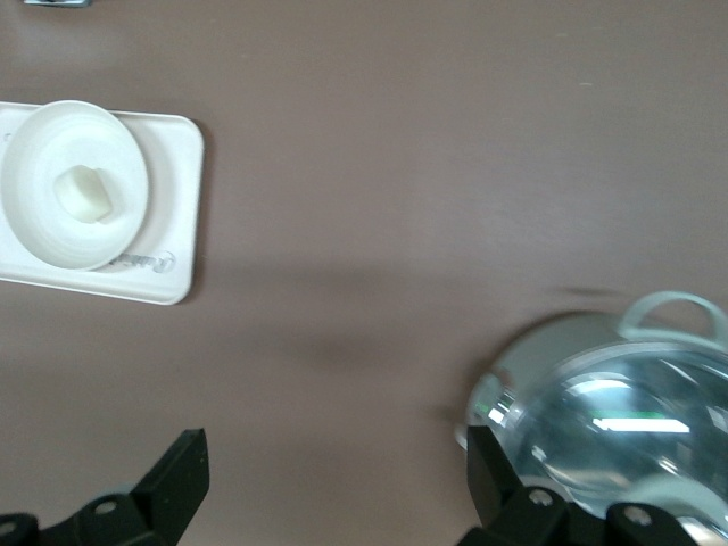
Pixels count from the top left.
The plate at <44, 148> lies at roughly 53.3 cm from the camera.
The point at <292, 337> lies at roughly 50.5 cm from the camera.
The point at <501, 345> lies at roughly 46.6 cm from the camera.
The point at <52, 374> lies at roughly 56.1 cm from the camera.
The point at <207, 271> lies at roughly 51.8 cm from the camera.
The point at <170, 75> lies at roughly 51.2 cm from the camera.
